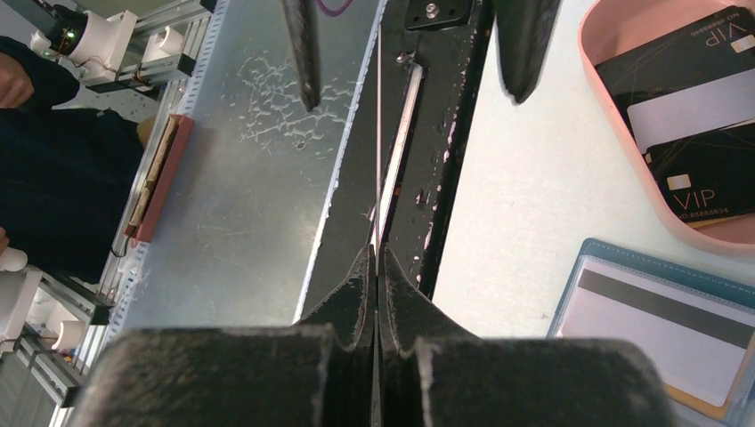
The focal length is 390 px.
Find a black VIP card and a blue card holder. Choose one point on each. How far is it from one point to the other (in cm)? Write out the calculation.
Black VIP card: pixel (701, 165), depth ≈ 23.4 cm
Blue card holder: pixel (667, 277), depth ≈ 22.9 cm
Difference across the image ≈ 7.3 cm
Depth difference = 23.4 - 22.9 = 0.5 cm
Straight-line distance = √(difference across the image² + depth difference²) = √(7.3² + 0.5²) = 7.3 cm
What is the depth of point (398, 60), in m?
0.397
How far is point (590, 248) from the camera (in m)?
0.261
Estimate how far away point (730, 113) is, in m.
0.232
